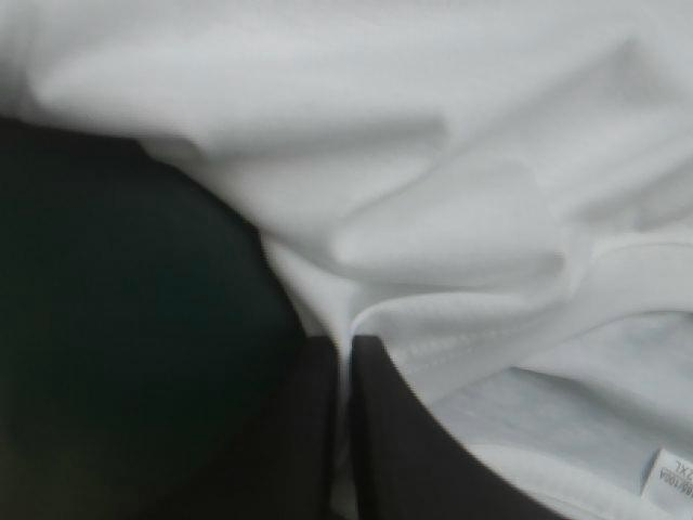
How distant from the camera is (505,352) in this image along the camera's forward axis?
14.2 cm

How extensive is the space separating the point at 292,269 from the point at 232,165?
0.027m

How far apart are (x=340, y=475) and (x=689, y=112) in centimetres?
13.5

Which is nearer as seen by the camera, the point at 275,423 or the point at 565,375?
the point at 275,423

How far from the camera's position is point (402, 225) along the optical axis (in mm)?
127

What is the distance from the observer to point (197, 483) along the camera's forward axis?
6.5cm

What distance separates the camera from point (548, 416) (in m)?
0.151

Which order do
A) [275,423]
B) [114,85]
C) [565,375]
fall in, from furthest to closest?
[565,375] → [114,85] → [275,423]

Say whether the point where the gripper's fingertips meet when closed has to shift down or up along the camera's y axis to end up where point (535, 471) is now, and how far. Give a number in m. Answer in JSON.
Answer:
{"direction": "down", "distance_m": 0.034}

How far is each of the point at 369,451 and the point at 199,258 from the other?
0.215ft

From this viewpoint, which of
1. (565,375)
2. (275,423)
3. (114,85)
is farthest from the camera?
(565,375)

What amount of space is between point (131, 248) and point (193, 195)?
18 millimetres

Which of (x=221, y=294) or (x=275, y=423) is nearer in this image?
(x=275, y=423)

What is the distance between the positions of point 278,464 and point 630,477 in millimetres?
133

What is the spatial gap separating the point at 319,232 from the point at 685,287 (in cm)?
11.0

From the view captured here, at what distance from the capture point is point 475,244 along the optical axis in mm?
129

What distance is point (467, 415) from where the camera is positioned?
0.475 feet

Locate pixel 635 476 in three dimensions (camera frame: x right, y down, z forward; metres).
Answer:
(0.085, 0.071, 0.158)

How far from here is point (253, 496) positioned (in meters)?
0.062

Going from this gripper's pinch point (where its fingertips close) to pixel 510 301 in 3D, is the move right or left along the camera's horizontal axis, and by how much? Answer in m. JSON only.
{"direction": "right", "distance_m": 0.041}

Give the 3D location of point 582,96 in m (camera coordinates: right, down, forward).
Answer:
(0.065, -0.037, 0.146)

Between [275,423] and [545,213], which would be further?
[545,213]

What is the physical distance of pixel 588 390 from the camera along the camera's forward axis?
15.2 cm

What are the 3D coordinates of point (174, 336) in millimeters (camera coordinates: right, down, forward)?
(-38, 23, 122)

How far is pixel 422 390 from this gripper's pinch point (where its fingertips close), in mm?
25

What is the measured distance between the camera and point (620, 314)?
0.500ft

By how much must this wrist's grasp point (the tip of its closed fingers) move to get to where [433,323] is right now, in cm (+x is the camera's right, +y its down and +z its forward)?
(2.1, -0.9, 1.1)
